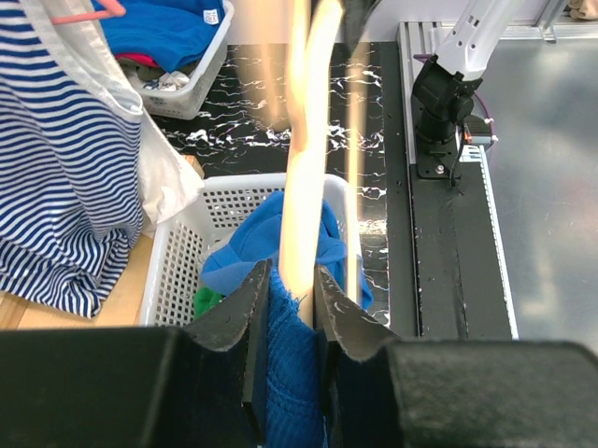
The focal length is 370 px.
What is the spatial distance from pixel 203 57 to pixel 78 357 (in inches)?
28.42

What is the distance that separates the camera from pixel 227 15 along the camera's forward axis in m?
0.689

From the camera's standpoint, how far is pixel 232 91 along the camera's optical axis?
2.426 feet

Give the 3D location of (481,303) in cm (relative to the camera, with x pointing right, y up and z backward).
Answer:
(25.6, -10.8, -51.0)

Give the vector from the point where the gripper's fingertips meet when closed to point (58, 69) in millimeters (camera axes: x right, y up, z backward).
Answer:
(-195, 148, -144)

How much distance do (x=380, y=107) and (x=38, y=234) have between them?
1.921ft

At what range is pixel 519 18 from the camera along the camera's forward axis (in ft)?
2.476

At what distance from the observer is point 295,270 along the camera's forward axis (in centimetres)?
11.9

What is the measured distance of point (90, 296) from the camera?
0.523 meters

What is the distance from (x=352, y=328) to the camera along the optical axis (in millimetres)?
83

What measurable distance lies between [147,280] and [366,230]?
32.9cm

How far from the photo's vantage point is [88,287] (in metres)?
0.535

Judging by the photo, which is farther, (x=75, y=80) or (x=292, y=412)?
(x=75, y=80)

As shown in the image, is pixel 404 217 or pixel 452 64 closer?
pixel 452 64

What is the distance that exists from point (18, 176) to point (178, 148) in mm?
322

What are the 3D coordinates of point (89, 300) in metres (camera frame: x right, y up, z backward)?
(-0.302, -0.104, -0.516)

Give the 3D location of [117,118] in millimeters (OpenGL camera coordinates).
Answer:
(-175, 105, -346)

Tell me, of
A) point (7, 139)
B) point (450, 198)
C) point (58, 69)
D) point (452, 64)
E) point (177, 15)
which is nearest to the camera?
point (58, 69)

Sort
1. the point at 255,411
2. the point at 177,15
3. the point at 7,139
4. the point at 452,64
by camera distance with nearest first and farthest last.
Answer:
the point at 255,411 → the point at 7,139 → the point at 452,64 → the point at 177,15

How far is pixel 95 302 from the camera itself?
0.531m

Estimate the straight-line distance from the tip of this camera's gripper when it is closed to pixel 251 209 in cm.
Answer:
41.0

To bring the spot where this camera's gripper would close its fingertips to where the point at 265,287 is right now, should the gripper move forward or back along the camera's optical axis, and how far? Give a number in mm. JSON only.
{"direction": "back", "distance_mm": 32}

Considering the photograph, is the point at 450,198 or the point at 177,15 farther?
the point at 177,15

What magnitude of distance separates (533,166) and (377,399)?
0.702 m

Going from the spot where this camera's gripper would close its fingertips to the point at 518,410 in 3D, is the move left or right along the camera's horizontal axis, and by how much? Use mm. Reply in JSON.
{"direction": "right", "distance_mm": 20}

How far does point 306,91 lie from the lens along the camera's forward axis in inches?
5.44

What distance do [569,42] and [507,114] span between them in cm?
24.7
